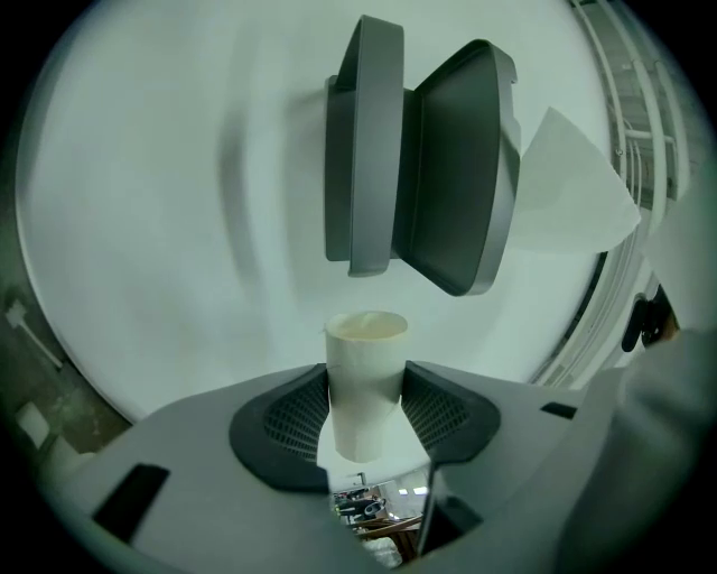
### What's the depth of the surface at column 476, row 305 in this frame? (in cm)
25.1

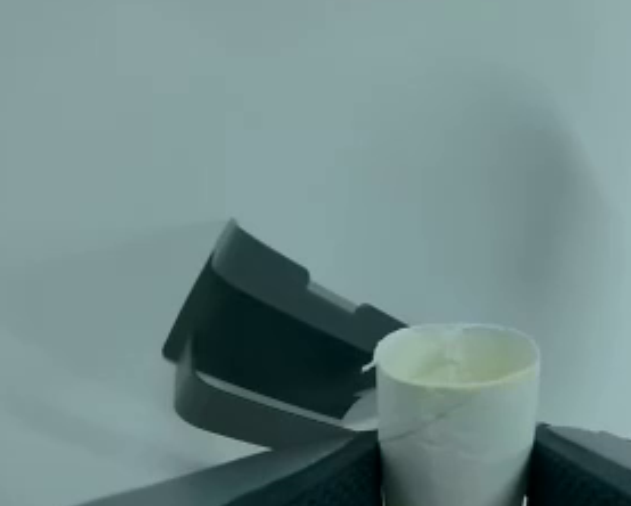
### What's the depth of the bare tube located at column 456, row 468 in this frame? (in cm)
6.8

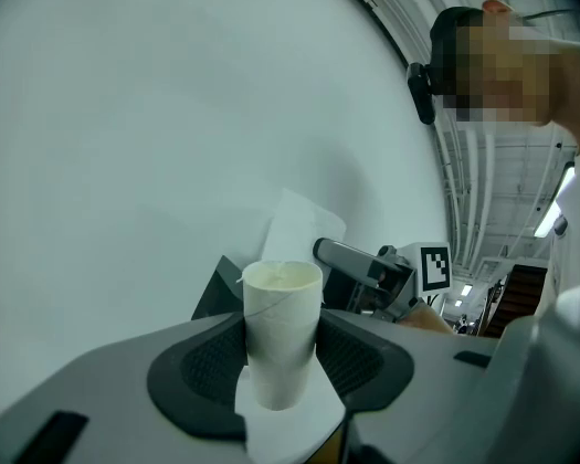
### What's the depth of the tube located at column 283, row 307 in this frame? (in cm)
7.2

